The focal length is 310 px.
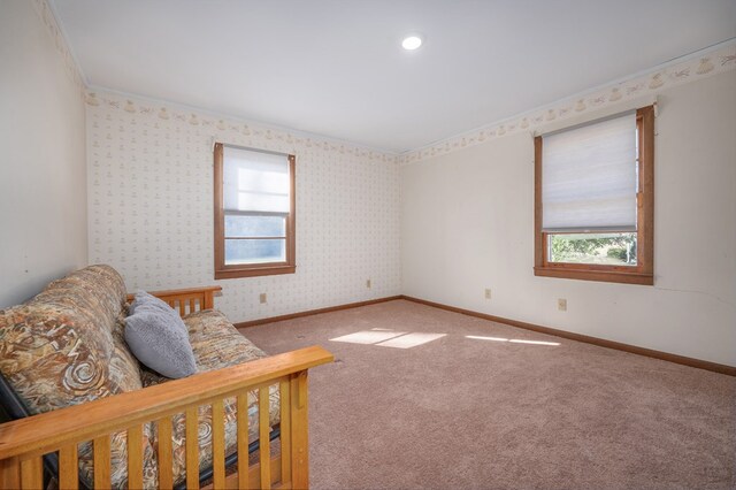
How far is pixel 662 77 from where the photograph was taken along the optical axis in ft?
8.25

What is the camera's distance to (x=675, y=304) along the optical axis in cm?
249

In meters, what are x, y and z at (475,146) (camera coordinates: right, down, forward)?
(1.35, -1.23, 3.88)

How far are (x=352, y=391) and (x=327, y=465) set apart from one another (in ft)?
2.14

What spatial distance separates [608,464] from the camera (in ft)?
4.65

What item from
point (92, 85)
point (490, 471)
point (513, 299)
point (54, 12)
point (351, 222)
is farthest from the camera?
point (351, 222)

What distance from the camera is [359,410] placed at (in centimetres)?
187

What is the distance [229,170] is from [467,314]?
3345 millimetres

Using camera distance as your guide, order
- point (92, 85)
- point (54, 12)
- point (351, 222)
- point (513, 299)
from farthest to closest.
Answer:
1. point (351, 222)
2. point (513, 299)
3. point (92, 85)
4. point (54, 12)

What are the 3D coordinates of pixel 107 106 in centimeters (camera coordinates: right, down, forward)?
(-237, -126, 281)

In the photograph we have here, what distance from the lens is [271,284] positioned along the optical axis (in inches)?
148

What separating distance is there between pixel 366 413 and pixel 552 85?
3.11 m

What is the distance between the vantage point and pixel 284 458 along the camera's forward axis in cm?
108

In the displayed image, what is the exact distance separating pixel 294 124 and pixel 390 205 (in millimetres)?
1897

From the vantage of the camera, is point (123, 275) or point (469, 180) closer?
point (123, 275)

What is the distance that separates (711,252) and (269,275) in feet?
13.2

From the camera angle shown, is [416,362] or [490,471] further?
[416,362]

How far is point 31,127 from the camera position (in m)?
1.49

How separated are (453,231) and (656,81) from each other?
2.35 m

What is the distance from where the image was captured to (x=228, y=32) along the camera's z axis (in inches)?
80.0

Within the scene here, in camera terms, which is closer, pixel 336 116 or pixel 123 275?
pixel 123 275

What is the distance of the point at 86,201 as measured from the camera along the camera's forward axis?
2.70 m

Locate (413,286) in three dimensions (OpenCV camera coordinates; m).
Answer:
(0.71, 0.66, 4.84)
